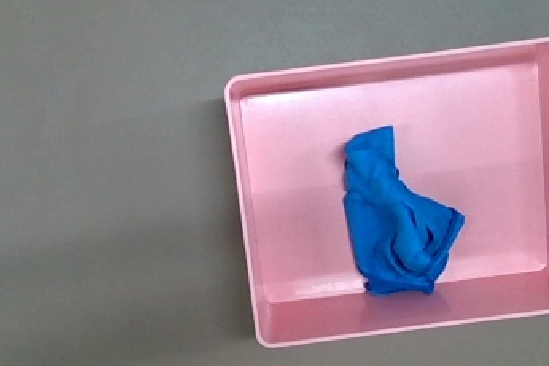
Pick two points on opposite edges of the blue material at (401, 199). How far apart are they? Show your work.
Actual size ≈ 16.3 cm
Edge pixels: (387, 126), (419, 290)
Size in pixels = sqrt((419 - 387)^2 + (290 - 126)^2) = 167 px
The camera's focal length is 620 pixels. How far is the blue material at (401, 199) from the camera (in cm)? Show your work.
Depth = focal length * actual size / size in pixels = 620 * 16.3 / 167 = 60.5 cm
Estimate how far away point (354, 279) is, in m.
0.635
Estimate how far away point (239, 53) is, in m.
0.598
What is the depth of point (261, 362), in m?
0.649
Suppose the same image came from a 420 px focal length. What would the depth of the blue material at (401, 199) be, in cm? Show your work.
Depth = focal length * actual size / size in pixels = 420 * 16.3 / 167 = 41.0 cm
